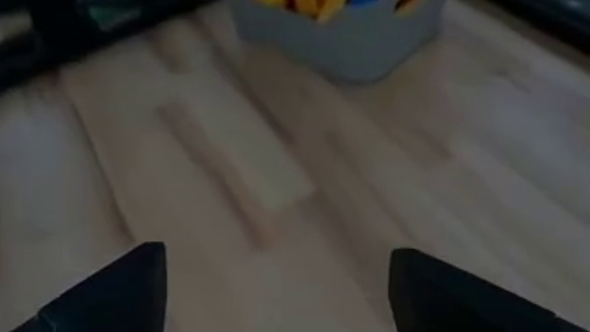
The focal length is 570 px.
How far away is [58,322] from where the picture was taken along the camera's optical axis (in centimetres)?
6.8

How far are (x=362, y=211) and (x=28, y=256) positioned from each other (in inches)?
9.89

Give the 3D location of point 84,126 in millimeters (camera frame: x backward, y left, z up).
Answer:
(-509, 197, 37)

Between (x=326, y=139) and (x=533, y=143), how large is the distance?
0.149m

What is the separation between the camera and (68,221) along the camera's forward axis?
42.9cm

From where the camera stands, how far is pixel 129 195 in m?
0.440

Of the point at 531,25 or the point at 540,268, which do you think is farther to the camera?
the point at 531,25

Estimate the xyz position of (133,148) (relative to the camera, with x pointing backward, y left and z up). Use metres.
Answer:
(-0.478, 0.141, 0.015)

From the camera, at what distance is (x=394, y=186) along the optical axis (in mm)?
413

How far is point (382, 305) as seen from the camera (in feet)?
1.147

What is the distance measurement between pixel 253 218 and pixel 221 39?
0.242 meters

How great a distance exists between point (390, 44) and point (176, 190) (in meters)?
0.212

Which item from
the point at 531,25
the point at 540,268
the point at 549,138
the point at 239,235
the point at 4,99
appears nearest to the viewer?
the point at 540,268

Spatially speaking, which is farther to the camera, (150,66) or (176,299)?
(150,66)

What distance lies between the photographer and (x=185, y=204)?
16.75 inches

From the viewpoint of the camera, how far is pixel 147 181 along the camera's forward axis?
0.447m

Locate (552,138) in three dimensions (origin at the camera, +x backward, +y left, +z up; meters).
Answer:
(-0.426, -0.183, 0.020)

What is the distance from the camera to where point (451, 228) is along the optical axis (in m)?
0.382

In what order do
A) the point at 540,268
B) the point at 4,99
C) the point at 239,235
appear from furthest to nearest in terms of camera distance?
the point at 4,99 > the point at 239,235 > the point at 540,268

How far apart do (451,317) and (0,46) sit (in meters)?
0.637

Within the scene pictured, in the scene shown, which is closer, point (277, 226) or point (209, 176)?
point (277, 226)

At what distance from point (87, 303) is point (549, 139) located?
410 millimetres

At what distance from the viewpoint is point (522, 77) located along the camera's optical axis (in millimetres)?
477
